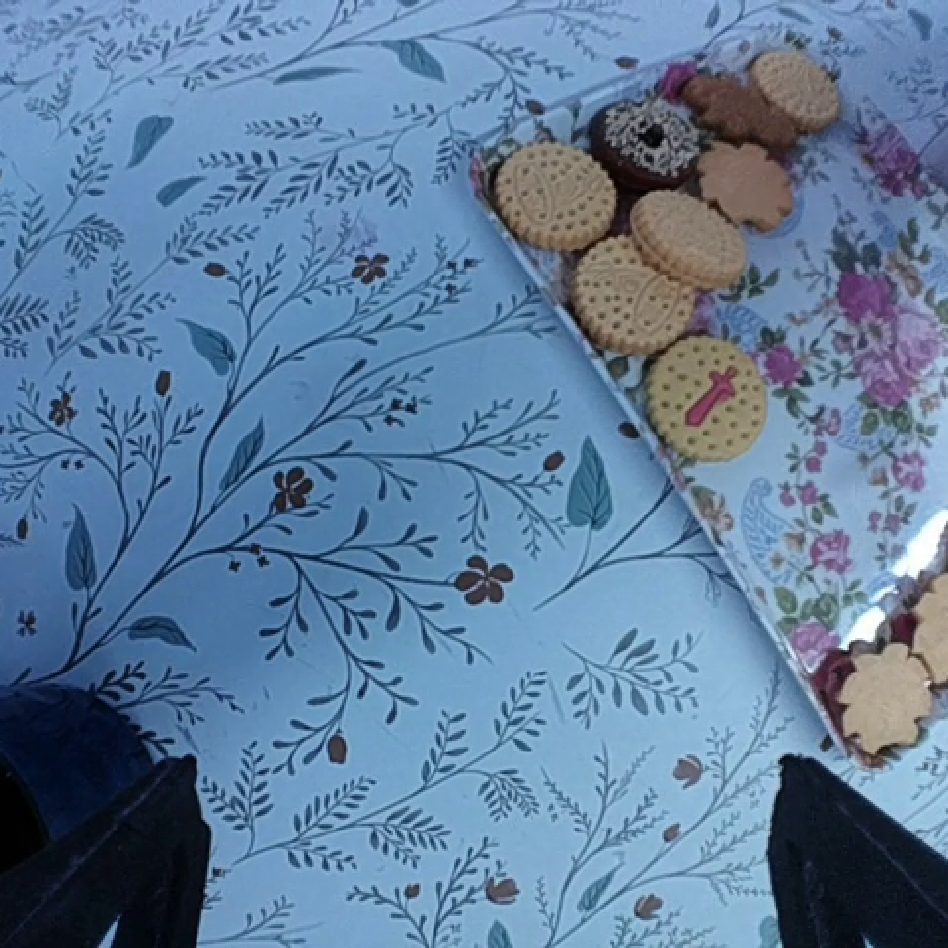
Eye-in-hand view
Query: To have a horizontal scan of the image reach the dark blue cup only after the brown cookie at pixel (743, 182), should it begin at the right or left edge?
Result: right
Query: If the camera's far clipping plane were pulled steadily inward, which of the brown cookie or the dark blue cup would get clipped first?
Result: the brown cookie
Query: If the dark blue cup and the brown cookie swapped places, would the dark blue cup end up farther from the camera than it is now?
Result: yes
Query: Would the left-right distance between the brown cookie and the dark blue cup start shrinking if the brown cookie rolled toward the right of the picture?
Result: no
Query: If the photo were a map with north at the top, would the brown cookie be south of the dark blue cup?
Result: no
